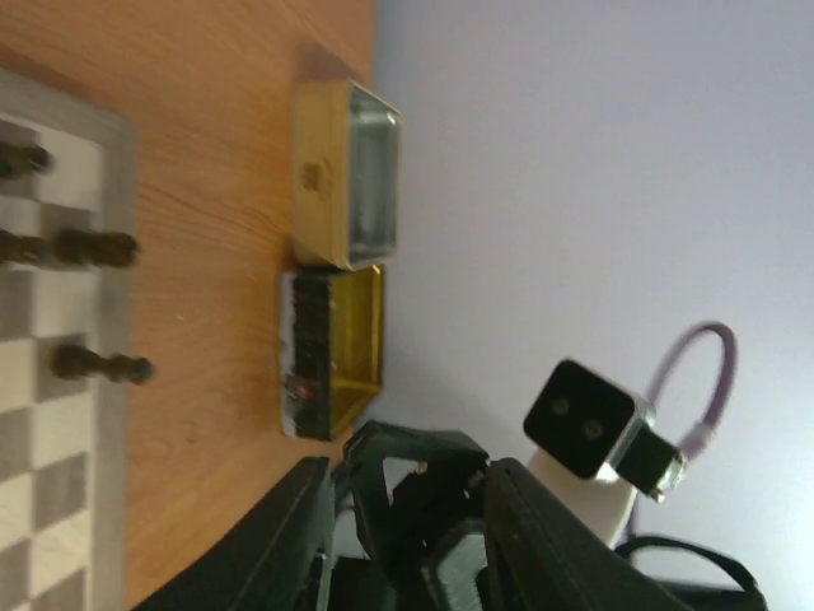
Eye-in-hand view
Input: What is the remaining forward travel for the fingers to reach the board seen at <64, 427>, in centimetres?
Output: Something like 11.9 centimetres.
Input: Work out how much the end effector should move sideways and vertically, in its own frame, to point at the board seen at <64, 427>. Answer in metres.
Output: You'd move 0.167 metres to the left and 0.081 metres down.
